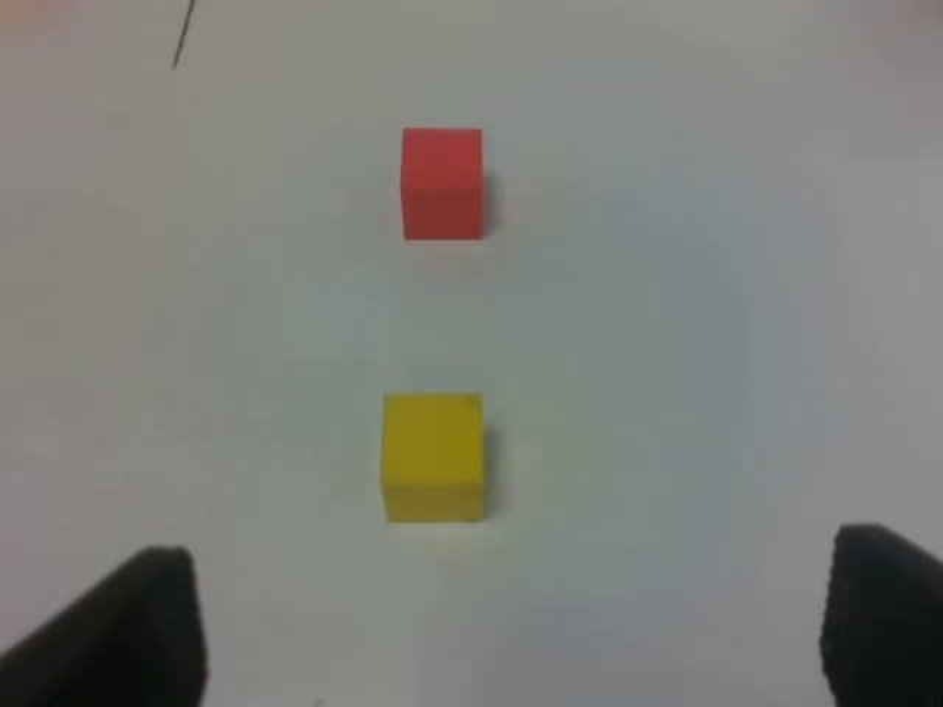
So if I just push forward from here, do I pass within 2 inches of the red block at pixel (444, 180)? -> yes
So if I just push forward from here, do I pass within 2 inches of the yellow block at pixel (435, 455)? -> no
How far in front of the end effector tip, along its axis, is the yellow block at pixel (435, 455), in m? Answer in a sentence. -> The along-axis distance from the fingertips to the yellow block at pixel (435, 455) works out to 0.209 meters.
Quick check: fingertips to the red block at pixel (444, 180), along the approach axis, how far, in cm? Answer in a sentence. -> The approach depth from the fingertips to the red block at pixel (444, 180) is about 33.1 centimeters.
